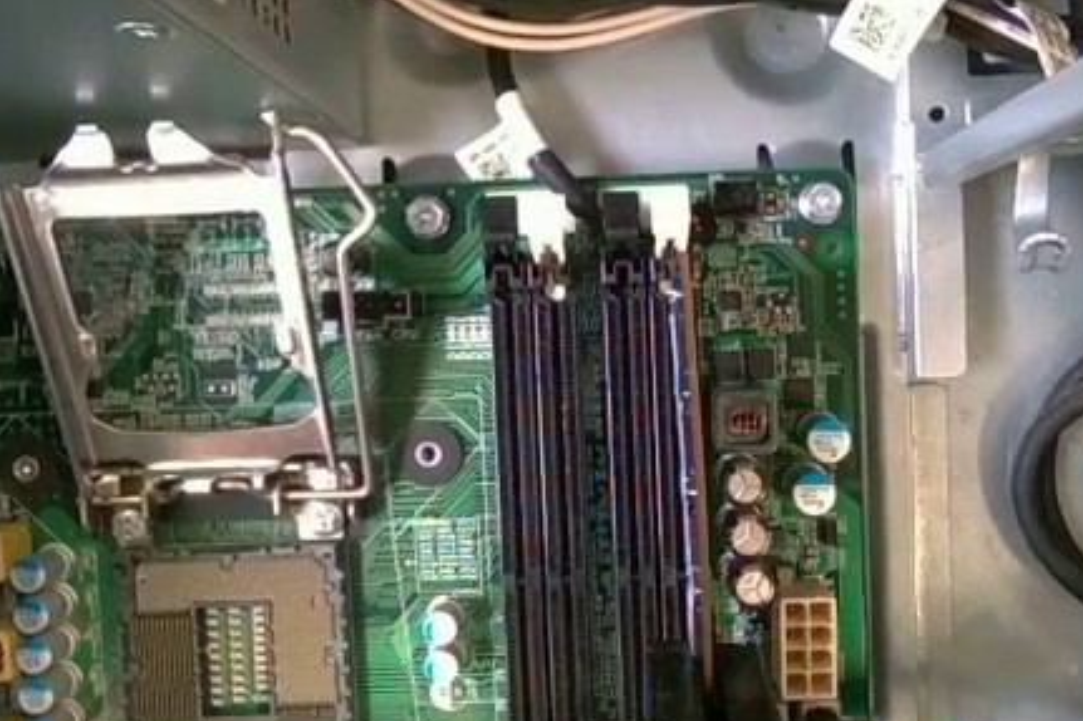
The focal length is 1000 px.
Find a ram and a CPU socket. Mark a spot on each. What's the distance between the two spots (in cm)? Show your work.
Ram: at (689, 455), depth ≈ 17.5 cm
CPU socket: at (237, 656), depth ≈ 18.3 cm
Difference in the image plane ≈ 9.2 cm
Depth difference = 18.3 - 17.5 = 0.8 cm
Straight-line distance = √(difference in the image plane² + depth difference²) = √(9.2² + 0.8²) = 9.2 cm
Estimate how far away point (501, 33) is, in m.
0.18
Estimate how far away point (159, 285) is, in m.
0.18
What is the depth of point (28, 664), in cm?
17.5
